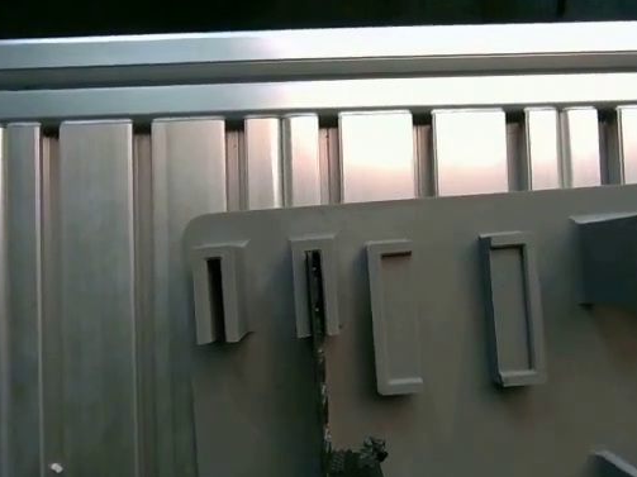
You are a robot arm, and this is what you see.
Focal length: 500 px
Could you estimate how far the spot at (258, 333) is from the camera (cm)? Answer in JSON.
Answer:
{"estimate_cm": 20.1}
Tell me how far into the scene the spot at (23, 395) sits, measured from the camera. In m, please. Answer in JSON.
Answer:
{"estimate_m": 0.203}
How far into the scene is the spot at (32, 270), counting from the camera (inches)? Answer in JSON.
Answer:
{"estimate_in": 8.1}
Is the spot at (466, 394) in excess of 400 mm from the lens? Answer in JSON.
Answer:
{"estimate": false}
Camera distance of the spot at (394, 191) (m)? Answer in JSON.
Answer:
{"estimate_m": 0.209}
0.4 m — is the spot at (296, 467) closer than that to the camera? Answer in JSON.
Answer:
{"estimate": true}
